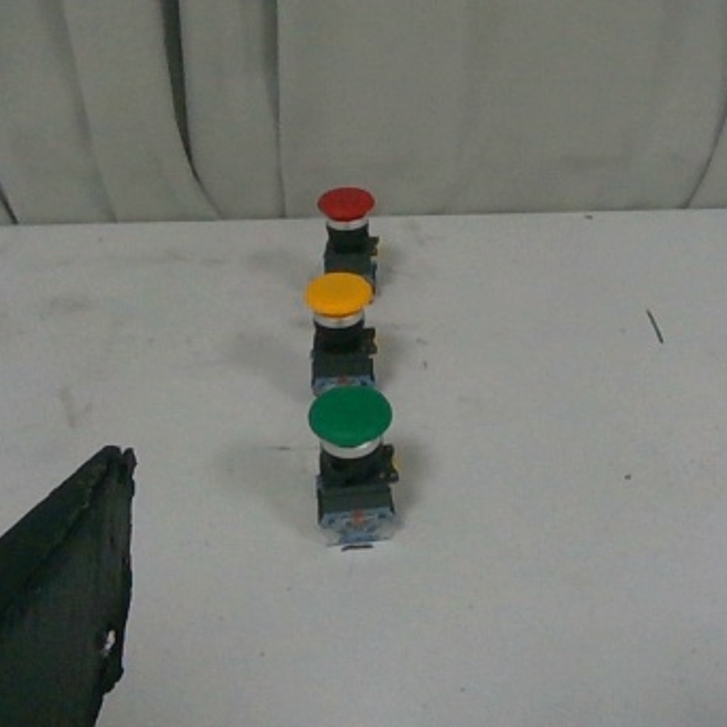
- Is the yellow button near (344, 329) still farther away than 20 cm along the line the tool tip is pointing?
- Yes.
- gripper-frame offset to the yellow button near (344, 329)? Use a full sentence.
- Move the gripper 2.7 cm to the left, 20.1 cm down and 31.4 cm forward.
